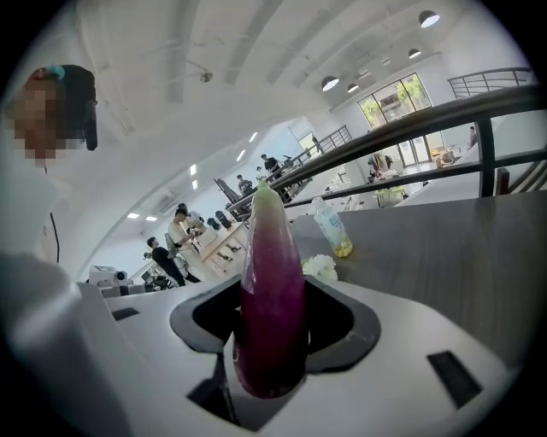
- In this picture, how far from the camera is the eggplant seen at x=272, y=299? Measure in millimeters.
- 63 millimeters
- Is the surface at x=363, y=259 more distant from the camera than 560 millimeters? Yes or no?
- No
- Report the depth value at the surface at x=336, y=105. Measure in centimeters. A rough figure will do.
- 434 centimeters
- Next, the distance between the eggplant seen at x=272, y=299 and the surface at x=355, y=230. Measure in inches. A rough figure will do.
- 19 inches
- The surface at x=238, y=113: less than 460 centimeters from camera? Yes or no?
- Yes
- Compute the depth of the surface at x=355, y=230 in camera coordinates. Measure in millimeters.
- 437 millimeters
